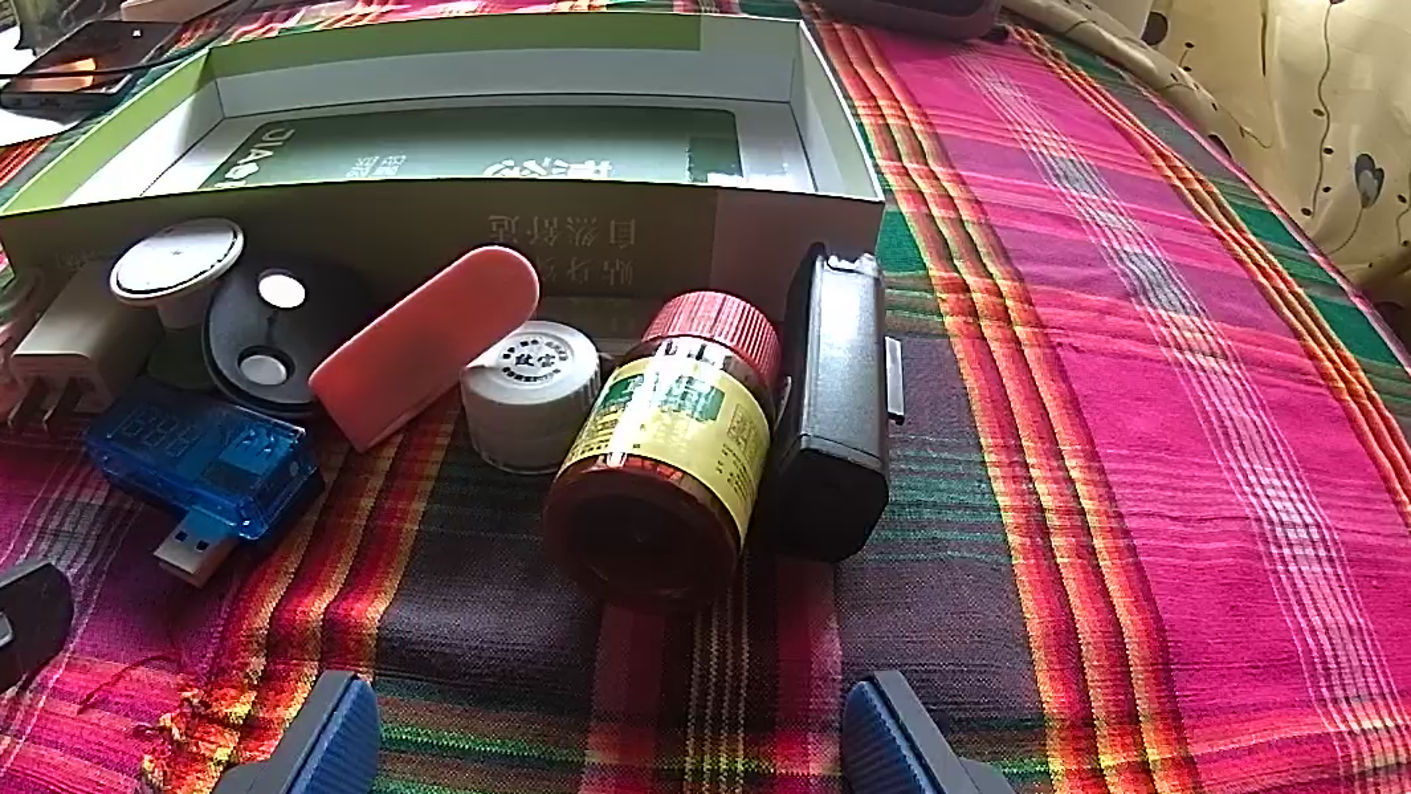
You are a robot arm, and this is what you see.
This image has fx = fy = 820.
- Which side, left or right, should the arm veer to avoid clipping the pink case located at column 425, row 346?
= right
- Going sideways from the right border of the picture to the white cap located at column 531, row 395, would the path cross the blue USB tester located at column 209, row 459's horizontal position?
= no
